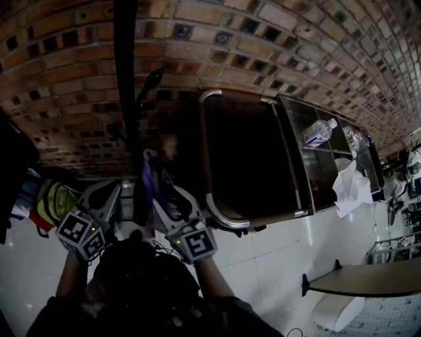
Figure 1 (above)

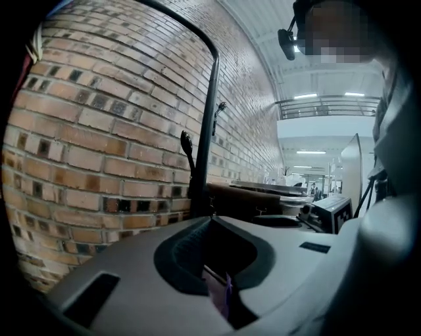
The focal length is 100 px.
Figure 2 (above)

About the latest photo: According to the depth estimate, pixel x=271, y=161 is 74.5 inches from the camera.
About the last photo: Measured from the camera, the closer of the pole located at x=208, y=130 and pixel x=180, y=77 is the pole located at x=208, y=130.
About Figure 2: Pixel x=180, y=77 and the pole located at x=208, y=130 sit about 16.6 inches from each other.
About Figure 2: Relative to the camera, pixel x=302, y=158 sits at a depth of 153.6 inches.
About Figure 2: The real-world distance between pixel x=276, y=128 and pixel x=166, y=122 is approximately 124.7 inches.
